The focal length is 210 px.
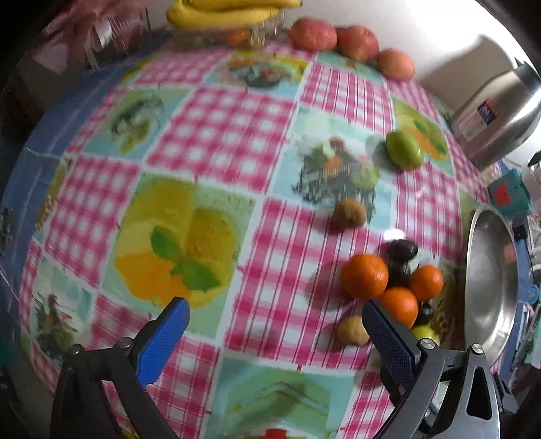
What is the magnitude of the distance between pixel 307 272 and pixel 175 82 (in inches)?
10.86

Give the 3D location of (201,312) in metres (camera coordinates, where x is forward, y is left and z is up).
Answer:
(0.141, 0.054, -0.055)

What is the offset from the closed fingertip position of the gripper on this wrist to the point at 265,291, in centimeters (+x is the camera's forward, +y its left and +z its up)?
(2.0, 0.6, -0.5)

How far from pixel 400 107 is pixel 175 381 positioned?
416mm

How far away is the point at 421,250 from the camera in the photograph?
0.173 metres

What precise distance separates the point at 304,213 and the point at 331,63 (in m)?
0.273

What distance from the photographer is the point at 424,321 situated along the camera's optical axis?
0.136 meters

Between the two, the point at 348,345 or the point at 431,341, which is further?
the point at 348,345

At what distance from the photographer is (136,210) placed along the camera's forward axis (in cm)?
15.2

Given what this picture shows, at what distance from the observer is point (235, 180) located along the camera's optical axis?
0.551ft

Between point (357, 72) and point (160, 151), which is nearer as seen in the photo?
point (160, 151)

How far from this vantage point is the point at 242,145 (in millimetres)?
177

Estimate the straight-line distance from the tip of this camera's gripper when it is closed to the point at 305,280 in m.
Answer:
0.035

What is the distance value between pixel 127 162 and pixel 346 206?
0.210m

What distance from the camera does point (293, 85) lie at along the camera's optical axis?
7.97 inches

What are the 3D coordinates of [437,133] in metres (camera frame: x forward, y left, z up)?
(0.223, -0.261, 0.167)

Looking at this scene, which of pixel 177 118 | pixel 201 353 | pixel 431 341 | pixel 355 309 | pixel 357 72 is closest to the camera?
pixel 431 341

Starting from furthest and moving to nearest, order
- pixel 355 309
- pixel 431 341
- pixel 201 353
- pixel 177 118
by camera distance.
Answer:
1. pixel 177 118
2. pixel 355 309
3. pixel 201 353
4. pixel 431 341

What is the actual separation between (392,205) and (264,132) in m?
0.144

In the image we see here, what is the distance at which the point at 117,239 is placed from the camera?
145mm

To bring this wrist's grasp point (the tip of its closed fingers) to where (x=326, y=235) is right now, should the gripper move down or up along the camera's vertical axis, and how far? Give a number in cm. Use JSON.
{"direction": "up", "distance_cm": 3.6}

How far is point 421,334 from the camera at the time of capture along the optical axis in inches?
4.74

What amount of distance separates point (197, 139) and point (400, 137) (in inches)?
8.03

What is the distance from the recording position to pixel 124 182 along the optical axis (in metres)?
0.156

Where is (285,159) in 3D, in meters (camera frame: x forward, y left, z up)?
(0.178, -0.010, 0.071)

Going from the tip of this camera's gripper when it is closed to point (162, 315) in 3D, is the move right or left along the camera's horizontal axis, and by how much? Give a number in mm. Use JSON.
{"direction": "left", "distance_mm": 53}

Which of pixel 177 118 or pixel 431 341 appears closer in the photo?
pixel 431 341
